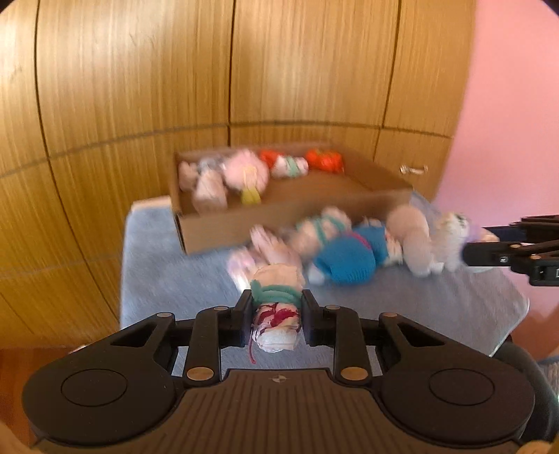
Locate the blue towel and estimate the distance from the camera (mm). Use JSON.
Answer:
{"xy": [168, 276], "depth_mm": 258}

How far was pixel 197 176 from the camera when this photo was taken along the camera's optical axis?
41.5cm

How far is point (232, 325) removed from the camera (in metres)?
0.096

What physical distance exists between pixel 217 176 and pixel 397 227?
256 millimetres

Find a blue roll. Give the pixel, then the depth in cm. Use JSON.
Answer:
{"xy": [345, 260], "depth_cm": 24.5}

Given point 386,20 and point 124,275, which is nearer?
point 124,275

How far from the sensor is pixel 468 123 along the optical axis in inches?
24.16

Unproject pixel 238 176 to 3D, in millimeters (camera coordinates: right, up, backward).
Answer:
(-61, 79, -368)

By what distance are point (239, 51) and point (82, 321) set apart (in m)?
0.781

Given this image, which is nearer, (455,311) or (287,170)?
(455,311)

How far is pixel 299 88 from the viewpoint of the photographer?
0.455 m

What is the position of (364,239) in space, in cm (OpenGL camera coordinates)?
(8.6, -0.8, -26.2)

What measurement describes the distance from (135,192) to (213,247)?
0.906ft

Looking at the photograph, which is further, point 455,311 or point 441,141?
point 441,141

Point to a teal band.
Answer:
(277,294)

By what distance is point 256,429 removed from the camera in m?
0.044

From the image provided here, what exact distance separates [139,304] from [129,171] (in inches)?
12.03

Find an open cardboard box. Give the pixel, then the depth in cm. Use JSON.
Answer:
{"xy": [279, 217], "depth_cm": 29.6}

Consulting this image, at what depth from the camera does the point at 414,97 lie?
1.776ft

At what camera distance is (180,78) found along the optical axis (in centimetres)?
37.2

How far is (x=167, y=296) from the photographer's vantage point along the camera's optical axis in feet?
0.776
